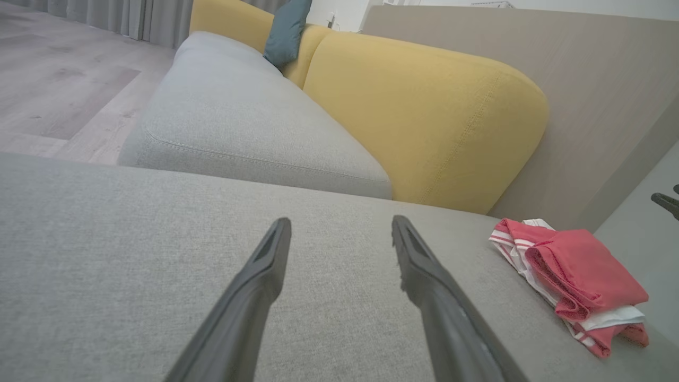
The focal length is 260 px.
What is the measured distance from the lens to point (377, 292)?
0.217 meters

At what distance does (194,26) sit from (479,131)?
2.593 m

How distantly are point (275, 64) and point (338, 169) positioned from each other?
4.760 ft

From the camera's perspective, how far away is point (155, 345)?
0.423 ft

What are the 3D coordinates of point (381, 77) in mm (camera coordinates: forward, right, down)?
(837, 135, -407)

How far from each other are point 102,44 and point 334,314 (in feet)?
9.597

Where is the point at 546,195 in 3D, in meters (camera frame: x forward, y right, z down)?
(0.686, 0.559, -0.019)

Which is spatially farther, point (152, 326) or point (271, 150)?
point (271, 150)

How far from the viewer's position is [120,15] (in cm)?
243.2

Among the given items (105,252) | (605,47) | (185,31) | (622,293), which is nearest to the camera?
(105,252)

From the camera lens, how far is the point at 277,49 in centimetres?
160.2

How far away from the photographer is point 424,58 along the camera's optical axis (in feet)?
2.352

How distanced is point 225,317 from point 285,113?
2.185 feet

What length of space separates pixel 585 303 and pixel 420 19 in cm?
130.7

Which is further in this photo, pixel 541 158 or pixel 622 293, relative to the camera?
pixel 541 158

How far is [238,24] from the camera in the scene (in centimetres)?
219.2

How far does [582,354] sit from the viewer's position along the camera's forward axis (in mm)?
248

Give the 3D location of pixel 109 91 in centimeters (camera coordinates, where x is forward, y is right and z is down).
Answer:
(126.9, -117.1, -56.7)

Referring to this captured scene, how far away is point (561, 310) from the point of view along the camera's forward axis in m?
0.271

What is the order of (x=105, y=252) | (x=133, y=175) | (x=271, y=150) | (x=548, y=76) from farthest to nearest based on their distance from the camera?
1. (x=548, y=76)
2. (x=271, y=150)
3. (x=133, y=175)
4. (x=105, y=252)

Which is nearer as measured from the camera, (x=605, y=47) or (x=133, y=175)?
(x=133, y=175)

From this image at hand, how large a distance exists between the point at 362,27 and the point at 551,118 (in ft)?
4.349

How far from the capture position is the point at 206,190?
0.897 ft
